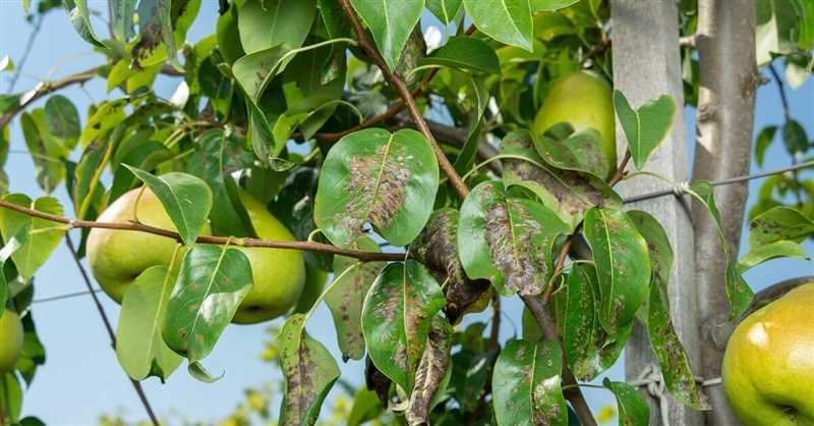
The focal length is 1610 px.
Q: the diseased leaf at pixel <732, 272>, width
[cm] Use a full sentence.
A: The diseased leaf at pixel <732, 272> has a width of 3.9 cm.
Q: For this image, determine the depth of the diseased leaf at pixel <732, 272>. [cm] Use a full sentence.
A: The range from the camera to the diseased leaf at pixel <732, 272> is 94.7 cm.
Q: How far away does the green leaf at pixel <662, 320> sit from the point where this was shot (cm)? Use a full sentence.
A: The green leaf at pixel <662, 320> appears at a camera distance of 91.6 cm.
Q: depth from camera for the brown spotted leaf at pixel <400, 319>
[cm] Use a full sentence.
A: The brown spotted leaf at pixel <400, 319> is at a depth of 86.7 cm.
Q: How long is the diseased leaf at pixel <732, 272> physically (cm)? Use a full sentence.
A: The estimate for the length of the diseased leaf at pixel <732, 272> is 8.2 cm.
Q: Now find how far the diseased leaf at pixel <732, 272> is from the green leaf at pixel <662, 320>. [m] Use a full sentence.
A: The green leaf at pixel <662, 320> and the diseased leaf at pixel <732, 272> sit about 0.061 m from each other.
